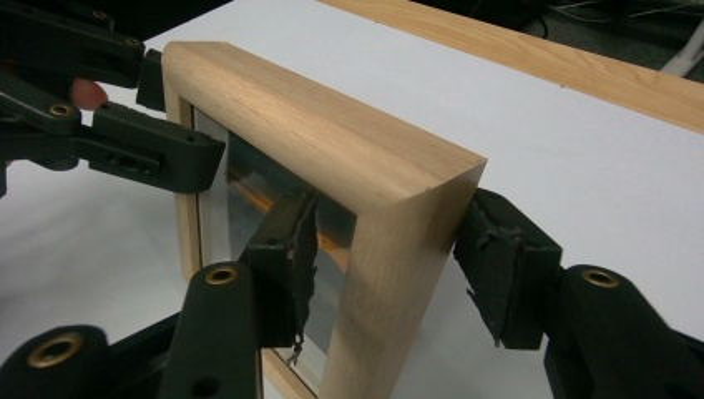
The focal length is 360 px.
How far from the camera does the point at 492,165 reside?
0.236 meters

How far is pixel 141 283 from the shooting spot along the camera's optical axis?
207 mm

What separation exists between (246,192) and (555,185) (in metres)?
0.187

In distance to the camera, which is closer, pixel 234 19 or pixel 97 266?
pixel 97 266

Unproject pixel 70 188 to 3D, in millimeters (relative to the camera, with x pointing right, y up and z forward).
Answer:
(-209, 8, 267)

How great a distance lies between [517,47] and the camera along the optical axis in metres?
0.360

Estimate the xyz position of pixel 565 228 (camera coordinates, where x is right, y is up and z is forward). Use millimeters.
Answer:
(119, -16, 200)

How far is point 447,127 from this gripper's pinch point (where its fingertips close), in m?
0.175

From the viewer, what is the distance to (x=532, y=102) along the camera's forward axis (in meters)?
0.272

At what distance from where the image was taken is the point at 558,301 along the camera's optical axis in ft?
0.220

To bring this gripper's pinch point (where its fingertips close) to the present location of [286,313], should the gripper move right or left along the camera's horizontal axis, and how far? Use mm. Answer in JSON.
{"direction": "left", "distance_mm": 21}

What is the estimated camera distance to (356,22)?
0.390m

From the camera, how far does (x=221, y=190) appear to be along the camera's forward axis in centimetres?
14.1

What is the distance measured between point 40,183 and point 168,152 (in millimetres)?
232

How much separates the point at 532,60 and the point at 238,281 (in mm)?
370

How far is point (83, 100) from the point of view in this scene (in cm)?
15.3

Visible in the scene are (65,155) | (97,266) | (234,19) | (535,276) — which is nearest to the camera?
(535,276)

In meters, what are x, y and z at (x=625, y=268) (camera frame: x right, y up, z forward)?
(0.139, -0.035, 0.182)

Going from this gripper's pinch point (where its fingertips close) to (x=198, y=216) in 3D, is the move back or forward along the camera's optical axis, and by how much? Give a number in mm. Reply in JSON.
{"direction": "forward", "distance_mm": 50}

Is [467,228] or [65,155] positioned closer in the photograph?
[467,228]

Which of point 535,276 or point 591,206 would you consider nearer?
point 535,276

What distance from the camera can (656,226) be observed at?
195 mm

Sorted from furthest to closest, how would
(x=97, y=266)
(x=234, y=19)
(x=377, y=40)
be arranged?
(x=234, y=19) → (x=377, y=40) → (x=97, y=266)

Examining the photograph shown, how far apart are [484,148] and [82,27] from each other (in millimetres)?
227

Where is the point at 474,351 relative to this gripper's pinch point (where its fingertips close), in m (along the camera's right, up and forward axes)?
(0.047, -0.063, 0.052)

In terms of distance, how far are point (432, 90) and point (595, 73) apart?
0.508ft

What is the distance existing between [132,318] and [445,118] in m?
0.240
